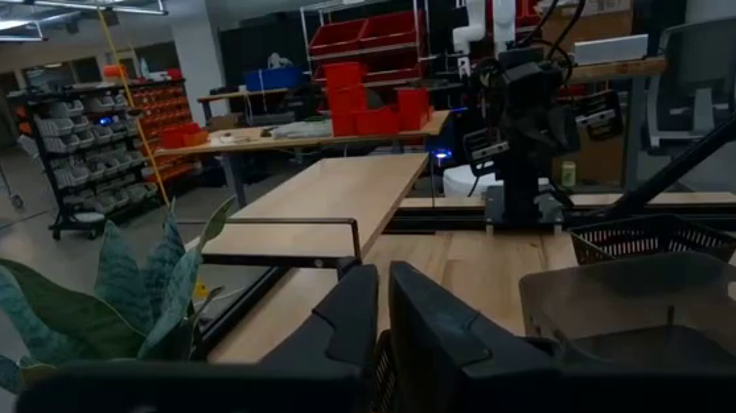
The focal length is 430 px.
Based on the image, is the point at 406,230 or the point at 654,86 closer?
the point at 406,230

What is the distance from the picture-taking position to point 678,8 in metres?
3.725

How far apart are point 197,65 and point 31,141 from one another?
6.707ft

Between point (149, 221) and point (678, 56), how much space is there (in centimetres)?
408.3

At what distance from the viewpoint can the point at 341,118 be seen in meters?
2.369

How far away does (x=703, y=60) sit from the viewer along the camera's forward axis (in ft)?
9.351

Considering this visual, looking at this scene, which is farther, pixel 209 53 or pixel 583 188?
pixel 209 53

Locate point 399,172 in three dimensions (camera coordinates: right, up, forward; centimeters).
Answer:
(4.6, 5.1, 63.6)

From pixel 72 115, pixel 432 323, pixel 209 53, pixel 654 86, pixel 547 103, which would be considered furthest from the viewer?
pixel 209 53

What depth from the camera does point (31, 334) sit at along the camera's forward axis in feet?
0.796

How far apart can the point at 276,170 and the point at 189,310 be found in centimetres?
342.2

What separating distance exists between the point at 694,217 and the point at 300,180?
2.099 ft

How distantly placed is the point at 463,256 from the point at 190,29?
16.571 ft

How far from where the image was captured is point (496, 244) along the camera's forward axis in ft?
2.342

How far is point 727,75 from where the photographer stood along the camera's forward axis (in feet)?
9.296

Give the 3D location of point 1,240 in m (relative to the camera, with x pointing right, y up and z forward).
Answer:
(-3.069, -0.288, 3.420)

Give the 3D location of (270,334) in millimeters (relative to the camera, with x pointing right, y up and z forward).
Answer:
(-125, -163, 538)

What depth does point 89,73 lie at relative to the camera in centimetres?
459.6

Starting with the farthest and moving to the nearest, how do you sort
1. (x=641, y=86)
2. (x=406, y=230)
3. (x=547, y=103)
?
(x=641, y=86) > (x=406, y=230) > (x=547, y=103)

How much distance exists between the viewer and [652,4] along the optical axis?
3748 mm

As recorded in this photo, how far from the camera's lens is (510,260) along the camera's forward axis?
2.154 feet

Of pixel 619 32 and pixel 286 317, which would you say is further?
pixel 619 32

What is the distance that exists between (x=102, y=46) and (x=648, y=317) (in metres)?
5.492
